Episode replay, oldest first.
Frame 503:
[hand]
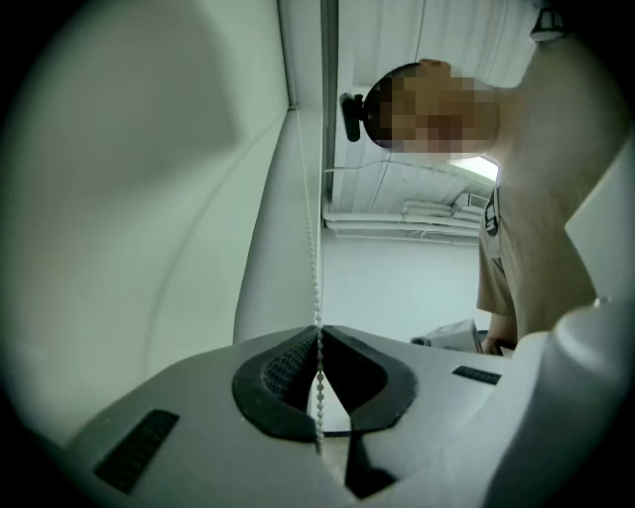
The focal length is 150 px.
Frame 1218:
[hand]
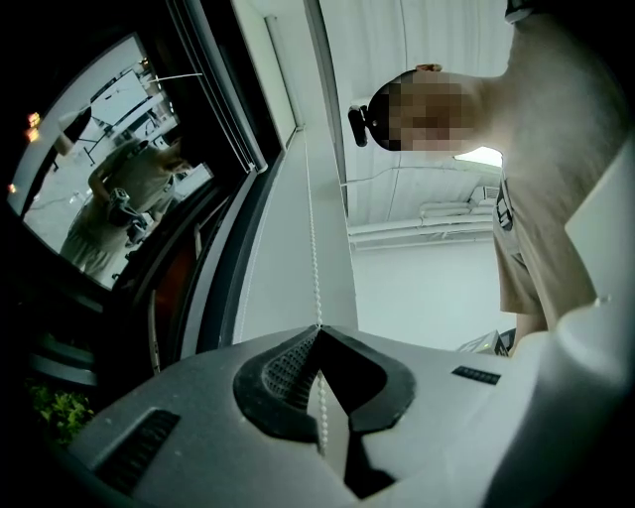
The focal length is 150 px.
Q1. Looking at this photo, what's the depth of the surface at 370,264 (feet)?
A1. 6 feet

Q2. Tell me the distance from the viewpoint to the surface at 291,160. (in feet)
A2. 2 feet

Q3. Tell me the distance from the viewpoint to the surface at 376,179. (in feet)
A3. 5 feet

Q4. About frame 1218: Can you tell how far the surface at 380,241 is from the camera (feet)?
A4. 7 feet

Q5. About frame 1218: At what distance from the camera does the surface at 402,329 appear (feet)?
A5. 5 feet

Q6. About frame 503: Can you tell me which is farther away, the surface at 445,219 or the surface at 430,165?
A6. The surface at 445,219

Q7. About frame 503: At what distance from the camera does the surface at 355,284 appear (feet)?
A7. 6 feet

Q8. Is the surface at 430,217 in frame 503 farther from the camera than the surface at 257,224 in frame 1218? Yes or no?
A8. Yes

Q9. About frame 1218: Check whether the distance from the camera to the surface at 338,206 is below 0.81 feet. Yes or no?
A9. No

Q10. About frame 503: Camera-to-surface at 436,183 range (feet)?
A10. 5 feet

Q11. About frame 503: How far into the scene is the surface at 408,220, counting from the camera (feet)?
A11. 6 feet

